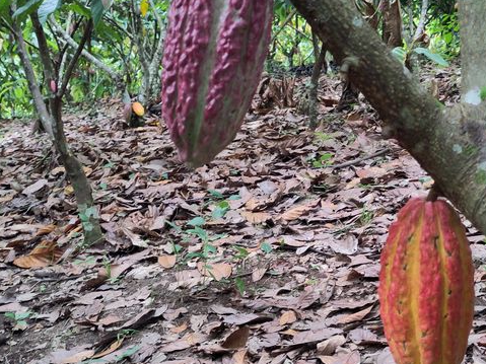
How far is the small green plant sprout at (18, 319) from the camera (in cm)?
240.8
